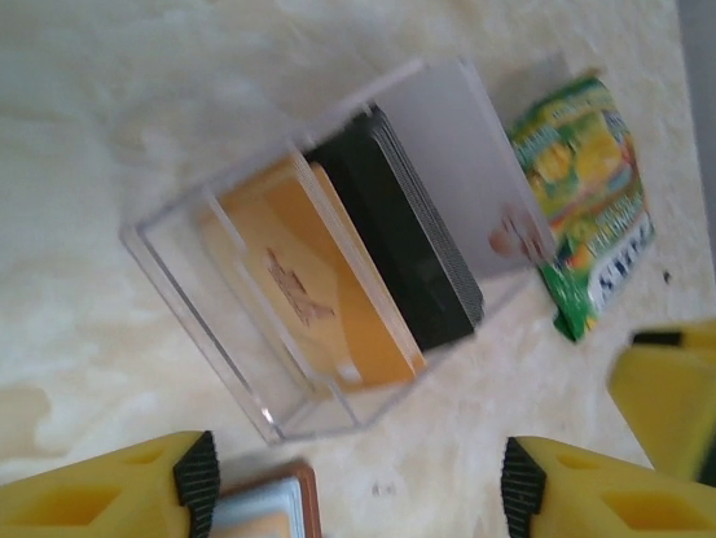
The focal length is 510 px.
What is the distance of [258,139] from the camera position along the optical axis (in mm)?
223

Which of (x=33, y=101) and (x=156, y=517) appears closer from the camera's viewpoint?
(x=156, y=517)

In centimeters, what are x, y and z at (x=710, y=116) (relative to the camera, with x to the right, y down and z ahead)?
(39.8, -17.3, 57.1)

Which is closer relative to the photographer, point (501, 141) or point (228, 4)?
point (501, 141)

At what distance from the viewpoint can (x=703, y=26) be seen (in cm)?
57.5

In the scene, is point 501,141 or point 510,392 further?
point 510,392

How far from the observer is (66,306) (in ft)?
0.57

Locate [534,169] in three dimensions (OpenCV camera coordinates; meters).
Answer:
(0.104, -0.059, 0.300)

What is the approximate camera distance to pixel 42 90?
0.17m

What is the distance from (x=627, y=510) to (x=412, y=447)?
0.19m

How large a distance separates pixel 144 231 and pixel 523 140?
21.7 centimetres

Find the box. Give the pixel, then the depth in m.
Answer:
(198, 294), 0.199 m

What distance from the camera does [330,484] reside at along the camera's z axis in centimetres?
22.6

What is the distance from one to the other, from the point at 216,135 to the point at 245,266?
6.0 cm

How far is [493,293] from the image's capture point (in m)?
0.30

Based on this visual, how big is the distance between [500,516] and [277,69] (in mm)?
265

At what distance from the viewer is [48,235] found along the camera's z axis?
0.564 feet

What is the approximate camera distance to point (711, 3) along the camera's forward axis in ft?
1.86
